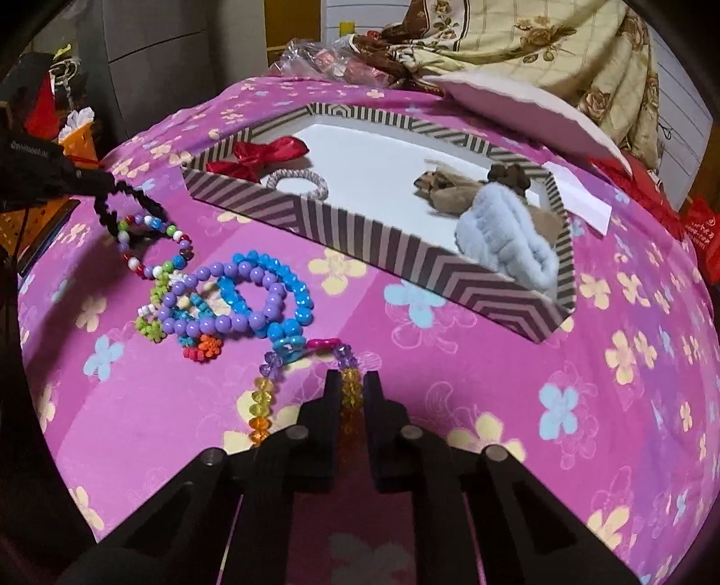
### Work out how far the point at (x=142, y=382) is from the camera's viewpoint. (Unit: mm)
127

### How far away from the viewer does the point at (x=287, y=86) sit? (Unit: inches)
21.7

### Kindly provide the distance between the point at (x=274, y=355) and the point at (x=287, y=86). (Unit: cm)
75.9

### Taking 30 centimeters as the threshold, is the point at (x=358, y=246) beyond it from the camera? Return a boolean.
False

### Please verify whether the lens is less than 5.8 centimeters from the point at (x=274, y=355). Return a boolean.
False

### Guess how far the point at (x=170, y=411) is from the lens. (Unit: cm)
12.0

